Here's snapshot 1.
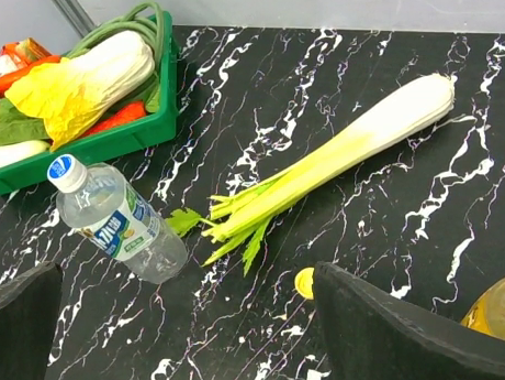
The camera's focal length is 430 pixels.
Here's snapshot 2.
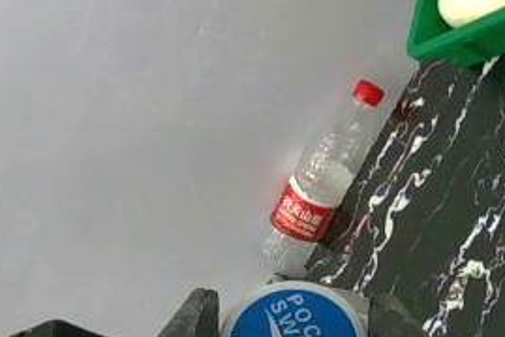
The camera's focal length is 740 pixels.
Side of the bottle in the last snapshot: right.
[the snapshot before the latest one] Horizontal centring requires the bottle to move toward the right.
